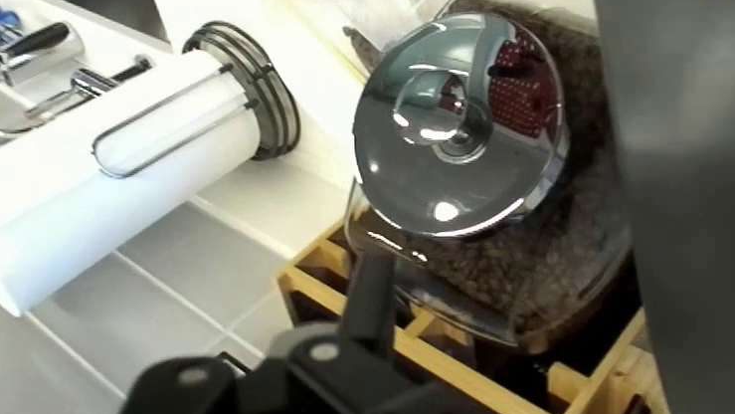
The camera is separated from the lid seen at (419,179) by 0.401 meters.
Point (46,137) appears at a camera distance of 0.698 meters.
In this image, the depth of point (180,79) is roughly 0.759 meters.
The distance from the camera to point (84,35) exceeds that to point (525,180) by 0.744 meters.
